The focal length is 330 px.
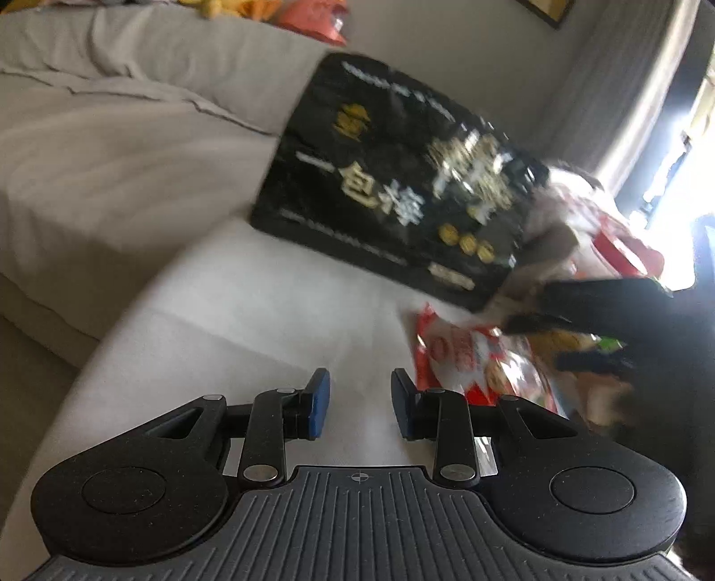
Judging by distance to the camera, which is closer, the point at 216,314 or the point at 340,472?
the point at 340,472

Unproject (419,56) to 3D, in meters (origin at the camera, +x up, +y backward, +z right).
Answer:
(0.729, -0.820, 0.186)

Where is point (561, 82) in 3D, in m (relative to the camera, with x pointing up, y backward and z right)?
(0.723, -0.806, 0.685)

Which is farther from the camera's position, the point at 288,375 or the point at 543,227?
the point at 543,227

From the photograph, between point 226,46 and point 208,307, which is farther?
point 226,46

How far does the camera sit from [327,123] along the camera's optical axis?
0.234 metres

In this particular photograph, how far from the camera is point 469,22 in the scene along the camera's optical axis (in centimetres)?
74.6

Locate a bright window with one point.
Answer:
[688, 148]

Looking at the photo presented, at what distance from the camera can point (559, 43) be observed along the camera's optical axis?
0.735 metres

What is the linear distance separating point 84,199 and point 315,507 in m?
0.448

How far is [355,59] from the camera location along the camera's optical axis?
0.707ft

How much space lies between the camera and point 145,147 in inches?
16.39

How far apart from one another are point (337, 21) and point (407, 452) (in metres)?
1.023

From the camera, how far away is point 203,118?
61.1cm

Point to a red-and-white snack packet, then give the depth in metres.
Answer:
(464, 362), 0.224 metres

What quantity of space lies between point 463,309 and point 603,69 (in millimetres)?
907

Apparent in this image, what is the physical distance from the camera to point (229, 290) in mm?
200

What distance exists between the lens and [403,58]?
825 millimetres

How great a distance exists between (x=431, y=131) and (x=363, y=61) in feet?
0.262
